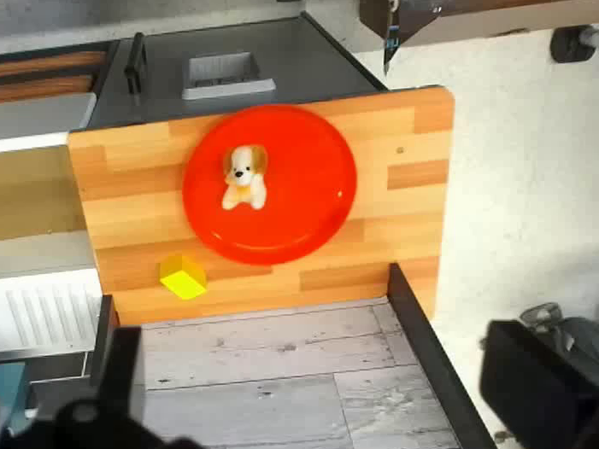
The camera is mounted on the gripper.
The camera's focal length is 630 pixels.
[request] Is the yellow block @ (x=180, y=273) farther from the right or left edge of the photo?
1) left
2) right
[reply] 2
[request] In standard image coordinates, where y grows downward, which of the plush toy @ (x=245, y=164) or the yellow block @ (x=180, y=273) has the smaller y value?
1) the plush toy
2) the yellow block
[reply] 1
